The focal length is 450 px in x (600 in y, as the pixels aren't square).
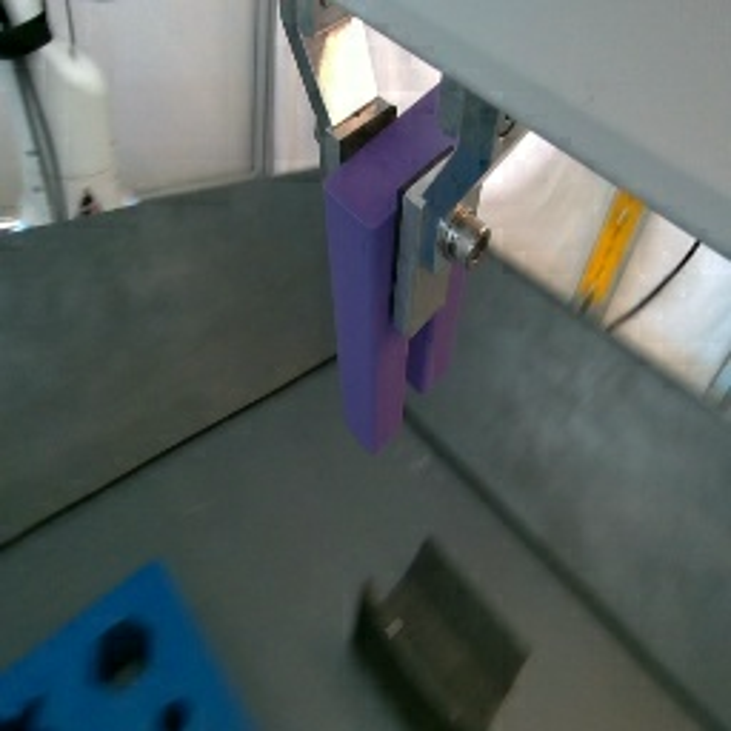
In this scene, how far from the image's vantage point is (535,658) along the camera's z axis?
1.409 feet

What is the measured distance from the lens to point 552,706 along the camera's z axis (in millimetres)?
404

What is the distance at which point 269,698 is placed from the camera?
0.37 meters

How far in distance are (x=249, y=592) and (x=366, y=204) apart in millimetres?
371

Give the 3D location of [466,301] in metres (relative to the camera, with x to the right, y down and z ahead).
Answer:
(0.150, -0.069, 0.611)

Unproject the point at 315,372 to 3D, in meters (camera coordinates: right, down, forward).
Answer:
(-0.058, 0.004, 0.635)

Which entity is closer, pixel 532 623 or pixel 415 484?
pixel 532 623

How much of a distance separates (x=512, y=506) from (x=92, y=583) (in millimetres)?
441

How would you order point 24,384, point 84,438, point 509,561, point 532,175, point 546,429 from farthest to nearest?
point 532,175 > point 546,429 > point 509,561 > point 84,438 > point 24,384

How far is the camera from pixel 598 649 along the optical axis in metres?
0.45

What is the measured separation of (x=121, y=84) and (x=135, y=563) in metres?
0.73

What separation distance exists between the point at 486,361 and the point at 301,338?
0.817 ft

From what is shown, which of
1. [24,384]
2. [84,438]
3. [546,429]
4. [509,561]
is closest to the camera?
[24,384]

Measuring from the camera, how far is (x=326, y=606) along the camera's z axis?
427 mm

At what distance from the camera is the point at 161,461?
497mm

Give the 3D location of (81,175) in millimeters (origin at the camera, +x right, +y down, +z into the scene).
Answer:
(-351, -185, 565)

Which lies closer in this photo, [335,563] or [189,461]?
[335,563]

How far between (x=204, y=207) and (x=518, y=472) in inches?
17.67

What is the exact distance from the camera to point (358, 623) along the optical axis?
1.270 ft

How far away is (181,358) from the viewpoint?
515mm

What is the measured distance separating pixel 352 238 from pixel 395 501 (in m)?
0.42

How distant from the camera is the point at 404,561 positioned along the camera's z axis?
47.2cm

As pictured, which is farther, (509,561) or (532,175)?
(532,175)
